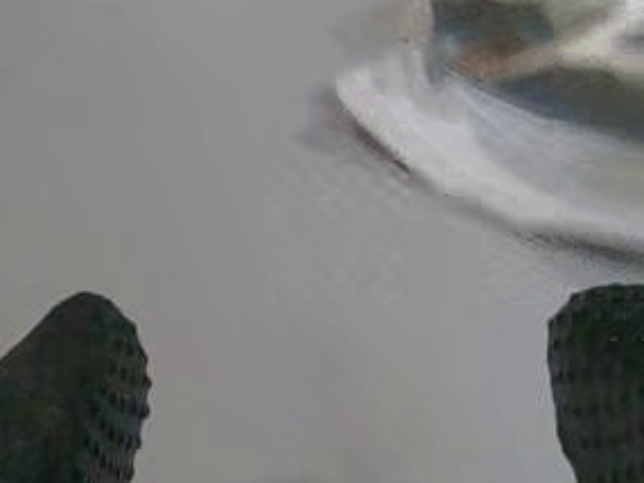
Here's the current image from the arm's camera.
Give me the depth of the point at <453, 242>. Give it in centimeters.
Maybe 20.3 cm.

Find how much deeper the point at <498, 159> is than the point at <581, 409> in this image. Give it in centimeters.
12.6 cm.

The point at <114, 156> closer than the point at <258, 299>? Yes or no?
No

Depth reading at the point at <100, 244> (centimeters)?
Maybe 19.5 cm.

How far do you reckon the point at <453, 242> is from the point at <581, 409> (centimeters)?
The distance is about 10.8 cm.

Give me the range from the camera to the point at <283, 253>. Give it in centimeters.
Depth: 19.7 cm.

